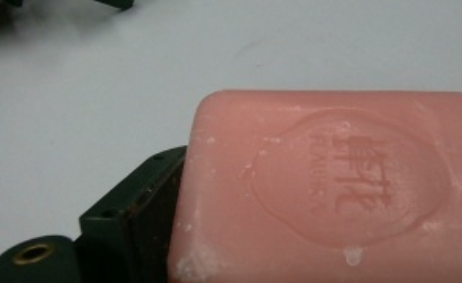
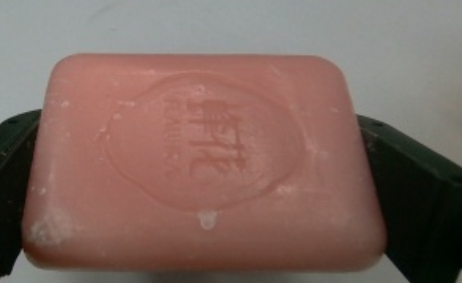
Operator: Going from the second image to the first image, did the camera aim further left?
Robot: yes
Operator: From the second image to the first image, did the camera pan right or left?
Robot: left
